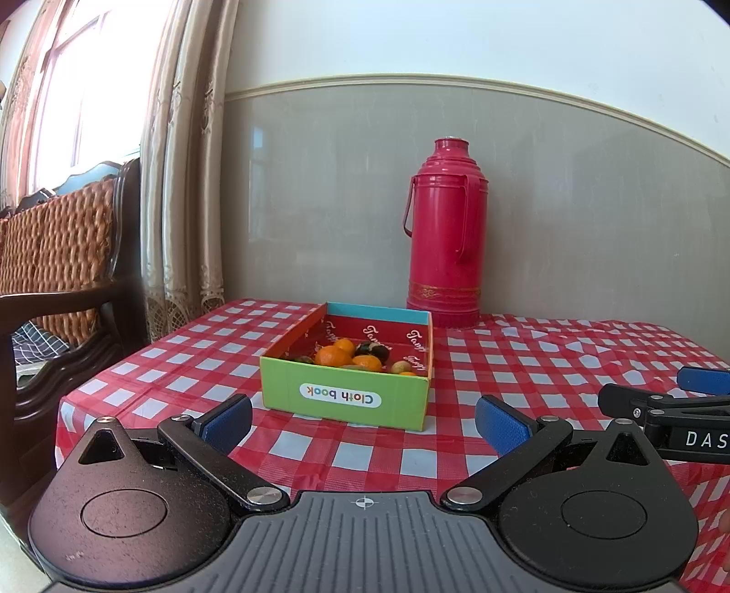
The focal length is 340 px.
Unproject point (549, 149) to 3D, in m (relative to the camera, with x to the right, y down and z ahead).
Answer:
(0.392, -0.350, 0.587)

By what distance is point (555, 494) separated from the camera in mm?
55

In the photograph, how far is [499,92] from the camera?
0.573 meters

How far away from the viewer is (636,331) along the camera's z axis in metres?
0.565

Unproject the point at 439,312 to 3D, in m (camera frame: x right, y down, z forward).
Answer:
(0.125, -0.004, 0.566)

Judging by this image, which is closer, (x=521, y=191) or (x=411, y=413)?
(x=411, y=413)

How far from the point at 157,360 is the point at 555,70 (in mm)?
951

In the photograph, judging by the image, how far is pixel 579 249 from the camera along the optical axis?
2.057 ft

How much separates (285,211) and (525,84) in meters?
0.608

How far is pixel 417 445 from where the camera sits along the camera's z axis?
265mm

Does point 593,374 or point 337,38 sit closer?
point 593,374

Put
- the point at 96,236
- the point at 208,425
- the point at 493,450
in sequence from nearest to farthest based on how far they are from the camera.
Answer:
the point at 208,425
the point at 493,450
the point at 96,236

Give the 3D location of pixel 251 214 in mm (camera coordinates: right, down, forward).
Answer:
(-259, -226, 723)

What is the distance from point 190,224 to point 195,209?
3.7 centimetres

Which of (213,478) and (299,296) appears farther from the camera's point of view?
(299,296)

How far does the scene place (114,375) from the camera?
0.330 meters

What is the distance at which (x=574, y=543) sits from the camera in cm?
4.0

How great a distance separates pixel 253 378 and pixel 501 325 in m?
0.427

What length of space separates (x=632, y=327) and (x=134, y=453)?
84.3 centimetres

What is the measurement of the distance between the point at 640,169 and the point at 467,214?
0.527 m

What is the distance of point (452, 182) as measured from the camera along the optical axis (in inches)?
19.96

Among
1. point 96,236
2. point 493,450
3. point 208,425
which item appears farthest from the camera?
point 96,236

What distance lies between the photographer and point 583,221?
0.611 m
